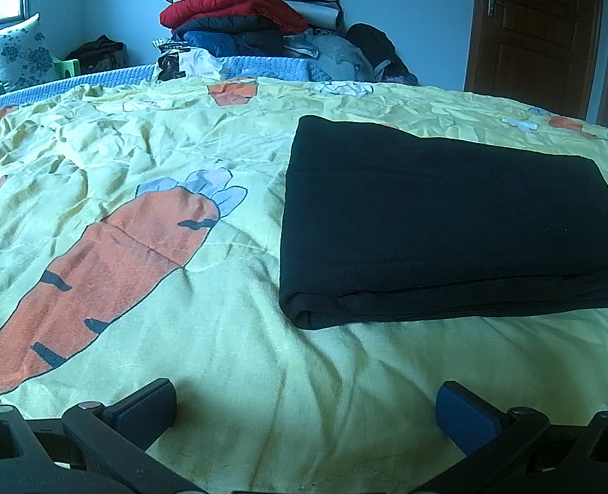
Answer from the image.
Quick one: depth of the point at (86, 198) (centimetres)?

27.9 centimetres

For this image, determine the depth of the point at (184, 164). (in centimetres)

32.4 centimetres

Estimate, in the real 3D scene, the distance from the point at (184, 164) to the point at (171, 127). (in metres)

0.124 metres

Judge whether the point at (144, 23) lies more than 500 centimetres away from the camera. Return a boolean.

false

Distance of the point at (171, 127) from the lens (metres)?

0.419 metres

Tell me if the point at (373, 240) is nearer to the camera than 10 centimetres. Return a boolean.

false

